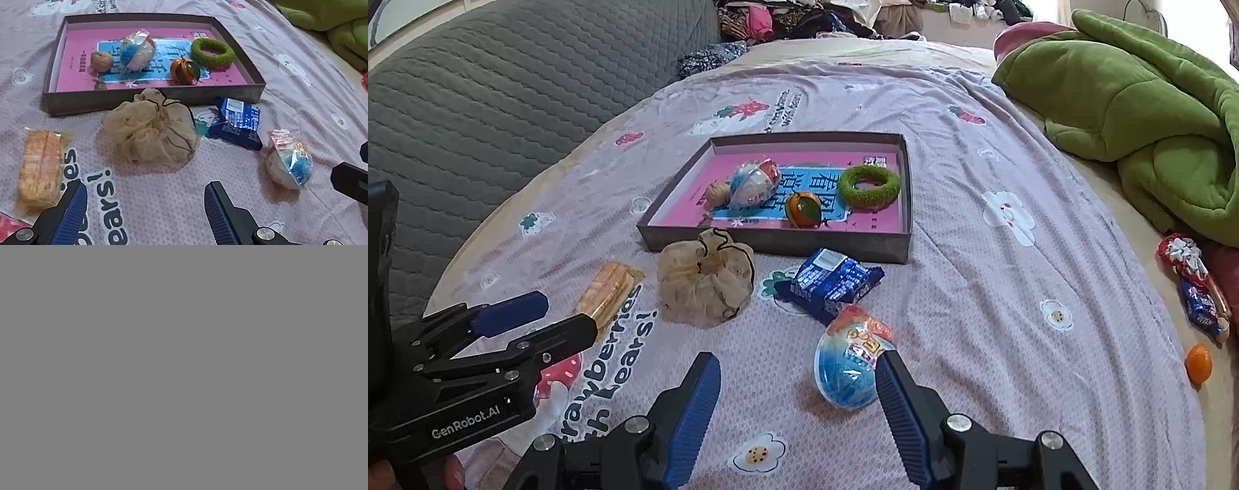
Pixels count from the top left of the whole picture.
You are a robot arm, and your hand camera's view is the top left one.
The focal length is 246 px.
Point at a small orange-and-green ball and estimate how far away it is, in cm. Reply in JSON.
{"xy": [183, 71], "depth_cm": 32.4}
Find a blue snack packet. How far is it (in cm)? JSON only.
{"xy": [237, 122], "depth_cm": 26.5}
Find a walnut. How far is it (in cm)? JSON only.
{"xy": [101, 60], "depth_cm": 33.3}
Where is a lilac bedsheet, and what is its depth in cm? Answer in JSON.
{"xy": [302, 48], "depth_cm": 46.8}
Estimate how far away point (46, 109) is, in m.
0.288
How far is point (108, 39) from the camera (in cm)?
41.5
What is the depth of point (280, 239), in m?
0.069
